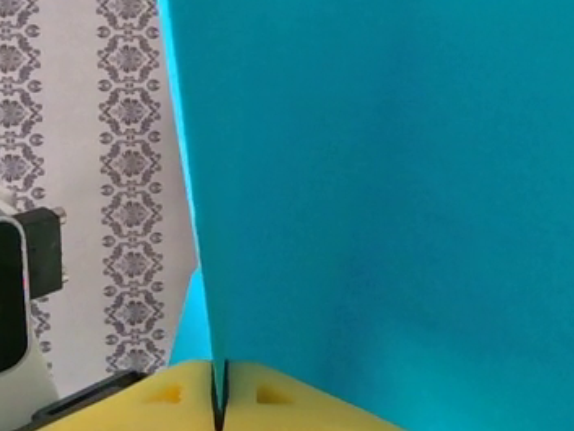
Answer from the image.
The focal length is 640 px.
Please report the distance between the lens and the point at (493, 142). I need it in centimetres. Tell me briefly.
The camera is separated from the point at (493, 142) by 19.9 centimetres.
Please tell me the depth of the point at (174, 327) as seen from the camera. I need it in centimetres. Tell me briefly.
The point at (174, 327) sits 76.7 centimetres from the camera.
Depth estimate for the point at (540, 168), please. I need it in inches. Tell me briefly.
From where the picture was taken, the point at (540, 168) is about 7.6 inches away.
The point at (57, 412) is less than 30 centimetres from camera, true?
Yep
